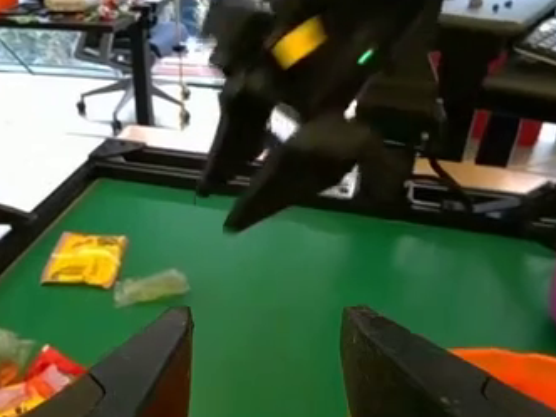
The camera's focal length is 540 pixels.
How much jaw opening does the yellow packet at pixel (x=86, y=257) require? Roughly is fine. Approx. 7 cm
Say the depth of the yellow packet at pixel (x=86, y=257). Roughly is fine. Approx. 55 cm
